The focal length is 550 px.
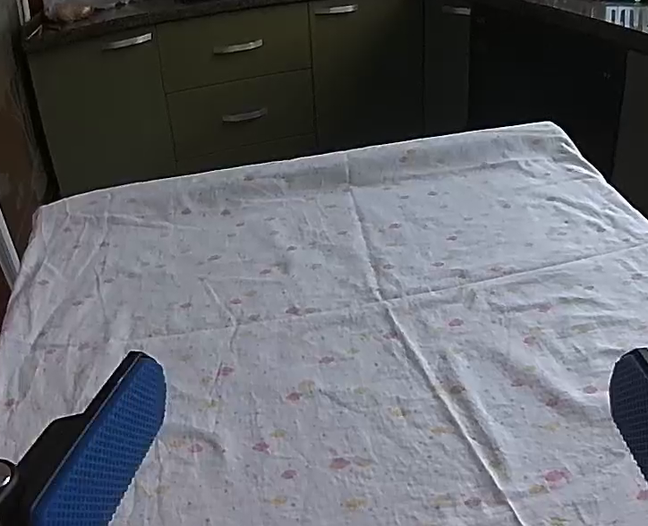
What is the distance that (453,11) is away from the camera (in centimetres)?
145.3

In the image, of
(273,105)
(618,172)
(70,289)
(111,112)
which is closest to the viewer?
(70,289)

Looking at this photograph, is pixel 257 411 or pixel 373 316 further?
pixel 373 316

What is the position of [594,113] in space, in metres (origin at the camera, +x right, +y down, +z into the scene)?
(0.588, -0.321, 1.069)

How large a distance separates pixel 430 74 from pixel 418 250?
1.37 metres

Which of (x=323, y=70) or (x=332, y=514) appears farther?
(x=323, y=70)

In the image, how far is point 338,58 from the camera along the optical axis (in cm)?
160.9

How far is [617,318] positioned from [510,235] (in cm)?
13.4

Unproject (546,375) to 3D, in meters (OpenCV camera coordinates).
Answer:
(0.142, 0.076, 0.334)

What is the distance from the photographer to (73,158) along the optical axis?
1518 millimetres

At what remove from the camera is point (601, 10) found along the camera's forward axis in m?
1.05

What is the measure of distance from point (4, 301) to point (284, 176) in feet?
2.90

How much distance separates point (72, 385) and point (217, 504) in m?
0.15

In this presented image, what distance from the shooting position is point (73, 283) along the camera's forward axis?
0.46 metres

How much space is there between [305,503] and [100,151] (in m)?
1.49

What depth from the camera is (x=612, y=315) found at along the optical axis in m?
0.37

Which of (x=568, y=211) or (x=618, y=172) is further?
(x=618, y=172)

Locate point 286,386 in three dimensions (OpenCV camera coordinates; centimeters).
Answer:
(-2.5, 8.0, 35.4)

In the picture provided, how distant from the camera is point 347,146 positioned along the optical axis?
5.796 feet

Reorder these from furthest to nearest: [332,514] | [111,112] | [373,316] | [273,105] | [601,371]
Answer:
[273,105] → [111,112] → [373,316] → [601,371] → [332,514]

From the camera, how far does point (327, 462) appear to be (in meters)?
0.30

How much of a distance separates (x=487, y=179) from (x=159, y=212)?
1.116ft

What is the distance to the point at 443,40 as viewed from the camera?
61.02 inches
